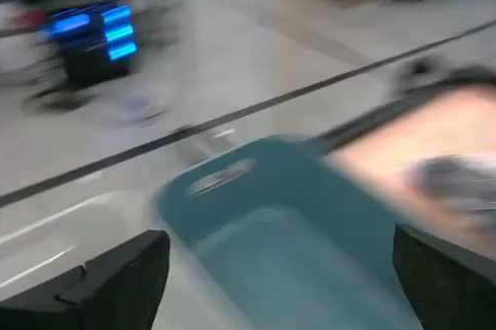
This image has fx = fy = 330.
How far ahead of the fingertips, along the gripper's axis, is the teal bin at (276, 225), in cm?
17.2 centimeters

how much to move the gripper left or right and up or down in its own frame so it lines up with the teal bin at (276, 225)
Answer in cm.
1.4 centimeters right, then 8.9 centimeters down

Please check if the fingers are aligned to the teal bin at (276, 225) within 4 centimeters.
no

